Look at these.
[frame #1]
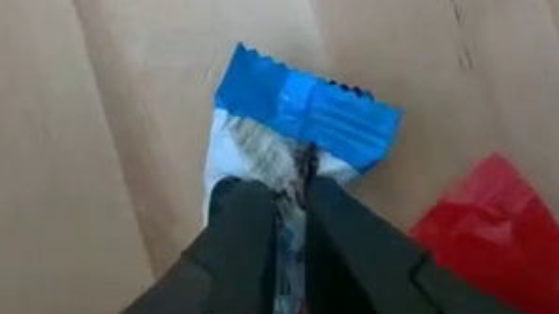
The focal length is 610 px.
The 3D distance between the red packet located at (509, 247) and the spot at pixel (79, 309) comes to 8.4 centimeters.
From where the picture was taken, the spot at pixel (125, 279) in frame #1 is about 12.2 centimeters away.
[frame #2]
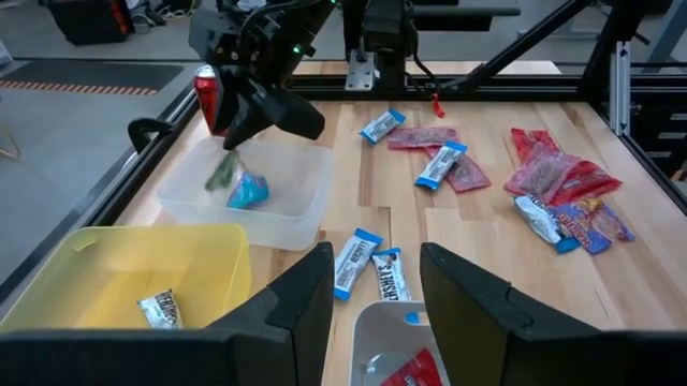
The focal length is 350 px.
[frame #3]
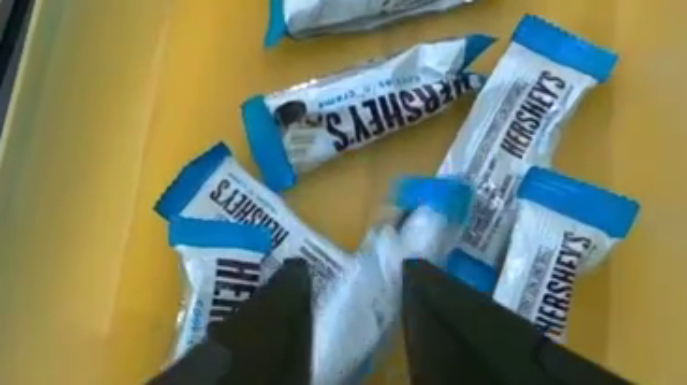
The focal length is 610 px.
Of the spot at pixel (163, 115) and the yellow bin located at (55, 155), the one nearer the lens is the yellow bin located at (55, 155).
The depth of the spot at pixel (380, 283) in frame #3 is 17.4 centimeters.
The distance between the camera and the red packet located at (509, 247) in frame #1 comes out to 11.9 centimeters.
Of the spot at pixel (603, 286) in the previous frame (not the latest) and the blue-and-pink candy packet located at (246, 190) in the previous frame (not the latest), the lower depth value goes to the spot at pixel (603, 286) in the previous frame (not the latest).
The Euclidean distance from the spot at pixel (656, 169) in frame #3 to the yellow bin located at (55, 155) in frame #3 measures 18.5 centimeters.
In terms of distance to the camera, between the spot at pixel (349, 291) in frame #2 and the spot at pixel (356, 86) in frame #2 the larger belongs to the spot at pixel (356, 86) in frame #2.
